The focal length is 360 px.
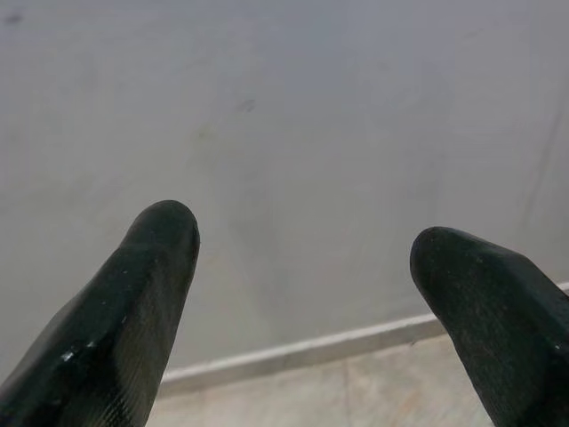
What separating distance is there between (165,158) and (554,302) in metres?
0.505

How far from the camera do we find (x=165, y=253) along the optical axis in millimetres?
77

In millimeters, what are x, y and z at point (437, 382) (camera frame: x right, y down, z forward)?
(350, 386, 811)

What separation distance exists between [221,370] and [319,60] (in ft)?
2.326

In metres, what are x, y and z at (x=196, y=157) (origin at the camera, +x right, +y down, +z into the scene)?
(-0.126, -0.079, 0.515)

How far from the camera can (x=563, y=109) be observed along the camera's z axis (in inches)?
21.32

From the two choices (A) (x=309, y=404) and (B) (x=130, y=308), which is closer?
(B) (x=130, y=308)

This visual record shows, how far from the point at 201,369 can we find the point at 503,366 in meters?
0.872

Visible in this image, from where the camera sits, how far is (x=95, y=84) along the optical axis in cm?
43.6

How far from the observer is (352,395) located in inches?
32.24

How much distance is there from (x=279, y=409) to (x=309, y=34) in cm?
77.1

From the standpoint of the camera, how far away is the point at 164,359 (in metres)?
0.079

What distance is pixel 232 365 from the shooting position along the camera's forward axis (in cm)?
83.7

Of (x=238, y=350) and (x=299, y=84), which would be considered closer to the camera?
(x=299, y=84)

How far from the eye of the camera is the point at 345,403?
2.654 ft

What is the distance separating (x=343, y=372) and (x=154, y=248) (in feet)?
2.905

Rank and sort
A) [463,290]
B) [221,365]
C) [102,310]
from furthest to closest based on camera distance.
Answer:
[221,365] > [463,290] > [102,310]

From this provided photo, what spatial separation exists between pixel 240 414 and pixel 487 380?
0.877 meters

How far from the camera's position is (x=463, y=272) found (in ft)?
0.265

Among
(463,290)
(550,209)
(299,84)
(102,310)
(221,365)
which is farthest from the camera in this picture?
(221,365)

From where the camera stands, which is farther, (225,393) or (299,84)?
(225,393)

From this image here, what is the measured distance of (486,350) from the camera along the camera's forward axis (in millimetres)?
72

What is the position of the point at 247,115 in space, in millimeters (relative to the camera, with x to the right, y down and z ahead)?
(-50, -132, 488)
